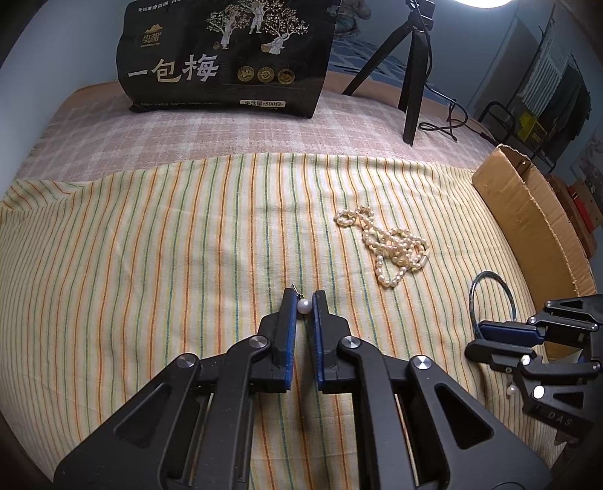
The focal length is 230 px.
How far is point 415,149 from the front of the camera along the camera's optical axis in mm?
241

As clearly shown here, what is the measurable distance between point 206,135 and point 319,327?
180mm

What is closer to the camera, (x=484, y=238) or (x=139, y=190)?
(x=139, y=190)

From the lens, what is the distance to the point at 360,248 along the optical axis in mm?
145

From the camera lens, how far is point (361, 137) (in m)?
0.219

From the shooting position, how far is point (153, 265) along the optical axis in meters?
0.112

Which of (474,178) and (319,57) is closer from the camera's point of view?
(319,57)

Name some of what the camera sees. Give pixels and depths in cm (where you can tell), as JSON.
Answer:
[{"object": "black tripod", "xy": [411, 75]}, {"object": "pearl earring", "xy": [303, 306], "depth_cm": 11.6}, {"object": "pearl necklace", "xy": [384, 241]}, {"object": "striped cloth", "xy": [151, 245], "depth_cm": 11.7}, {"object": "black snack bag", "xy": [226, 57], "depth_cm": 16.4}]

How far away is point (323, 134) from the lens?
0.210 m

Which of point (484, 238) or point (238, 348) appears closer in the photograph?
point (238, 348)

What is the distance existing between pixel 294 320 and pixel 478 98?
2436 millimetres

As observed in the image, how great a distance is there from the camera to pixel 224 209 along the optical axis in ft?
0.460

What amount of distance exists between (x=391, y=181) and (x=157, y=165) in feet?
0.637

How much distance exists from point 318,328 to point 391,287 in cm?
6.4

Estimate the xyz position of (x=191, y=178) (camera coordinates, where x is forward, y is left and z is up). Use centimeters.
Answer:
(14.8, 7.8, 4.2)

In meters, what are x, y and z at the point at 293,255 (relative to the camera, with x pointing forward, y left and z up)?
(0.133, 0.005, -0.010)

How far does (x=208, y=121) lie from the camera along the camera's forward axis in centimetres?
19.1

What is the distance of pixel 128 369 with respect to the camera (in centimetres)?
7.8
